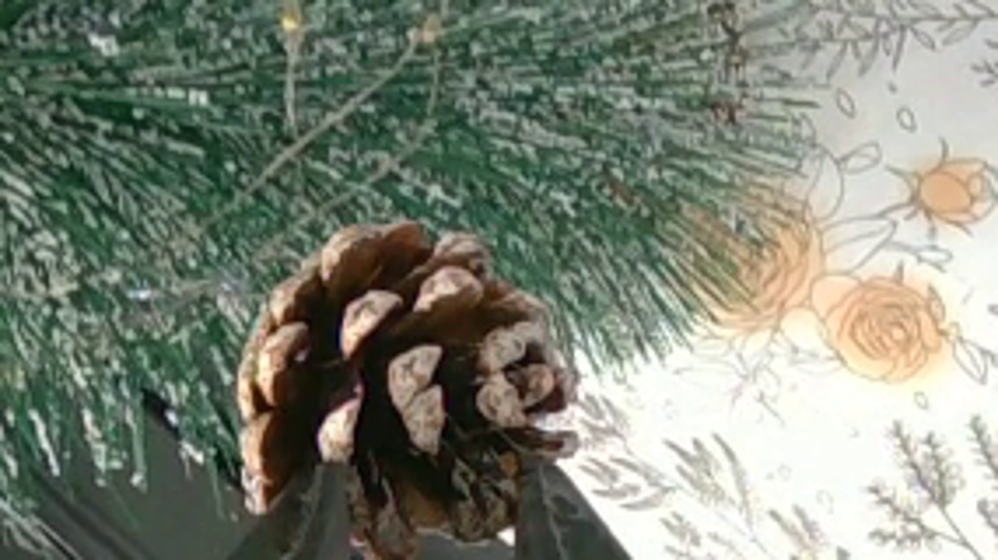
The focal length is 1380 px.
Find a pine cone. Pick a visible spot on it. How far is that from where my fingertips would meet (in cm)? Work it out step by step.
Where the fingertips would meet: at (424, 502), depth ≈ 14.9 cm
Pine cone: at (400, 362), depth ≈ 14.0 cm
Forward = object depth - fingertip depth = 14.0 - 14.9 = -0.9 cm
Right of the fingertips ≈ -0.2 cm
Down from the fingertips ≈ -1.5 cm
Total distance = √(forward² + right² + down²) = √((-0.9)² + (-0.2)² + (-1.5)²) = 1.8 cm
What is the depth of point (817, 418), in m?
0.36
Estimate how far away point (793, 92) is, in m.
0.35
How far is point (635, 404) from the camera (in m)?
0.38
